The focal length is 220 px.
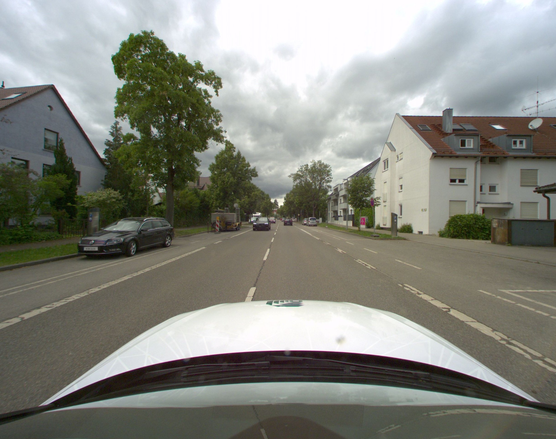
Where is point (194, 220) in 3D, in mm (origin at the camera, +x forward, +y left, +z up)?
(31177, 11643, -97)

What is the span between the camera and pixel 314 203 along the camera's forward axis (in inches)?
2124

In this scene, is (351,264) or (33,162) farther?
(33,162)

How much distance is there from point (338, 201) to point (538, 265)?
46.6m

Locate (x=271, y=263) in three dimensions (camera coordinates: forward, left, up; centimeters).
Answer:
(753, 23, -145)

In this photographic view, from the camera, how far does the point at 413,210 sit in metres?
20.5

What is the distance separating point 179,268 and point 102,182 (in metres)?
24.1

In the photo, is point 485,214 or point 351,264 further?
point 485,214

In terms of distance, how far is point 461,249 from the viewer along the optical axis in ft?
35.1

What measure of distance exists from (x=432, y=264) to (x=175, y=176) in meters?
18.1

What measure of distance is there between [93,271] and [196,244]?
21.9 feet

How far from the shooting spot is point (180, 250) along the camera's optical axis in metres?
10.6

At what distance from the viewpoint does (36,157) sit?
1841 cm

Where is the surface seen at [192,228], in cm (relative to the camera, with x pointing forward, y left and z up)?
(2625, 1001, -106)

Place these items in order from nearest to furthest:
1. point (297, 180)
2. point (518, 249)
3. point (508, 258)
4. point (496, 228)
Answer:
1. point (508, 258)
2. point (518, 249)
3. point (496, 228)
4. point (297, 180)

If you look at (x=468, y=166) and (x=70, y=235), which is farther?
(x=468, y=166)

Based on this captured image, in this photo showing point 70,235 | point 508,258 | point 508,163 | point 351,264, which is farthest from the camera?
point 508,163

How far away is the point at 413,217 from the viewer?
20.5 metres

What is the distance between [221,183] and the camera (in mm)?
31936

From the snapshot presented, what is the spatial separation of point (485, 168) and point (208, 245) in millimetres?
23106

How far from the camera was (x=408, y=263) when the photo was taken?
24.5 feet

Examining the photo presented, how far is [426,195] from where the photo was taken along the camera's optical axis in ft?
61.5

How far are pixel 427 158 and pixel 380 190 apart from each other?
9520 mm
